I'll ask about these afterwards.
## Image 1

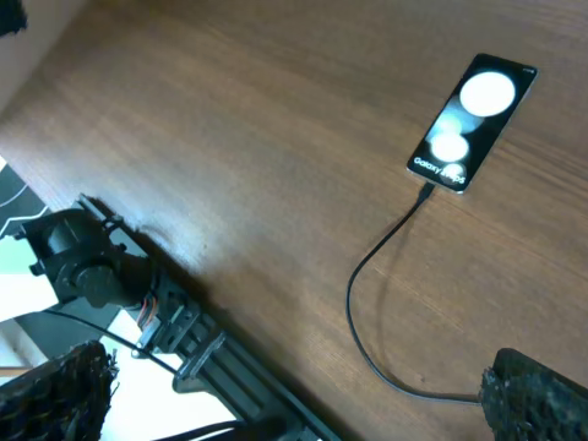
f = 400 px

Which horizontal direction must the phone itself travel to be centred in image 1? left
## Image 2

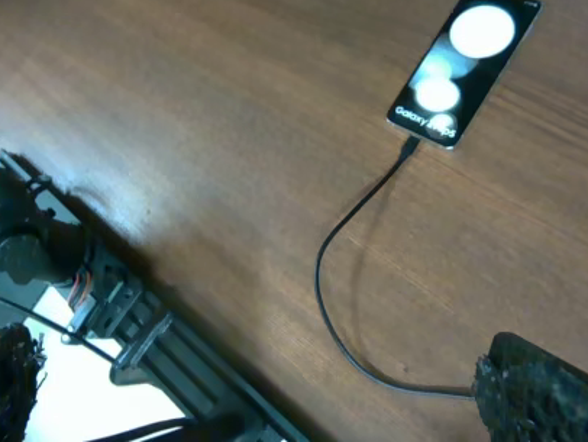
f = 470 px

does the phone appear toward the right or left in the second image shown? right
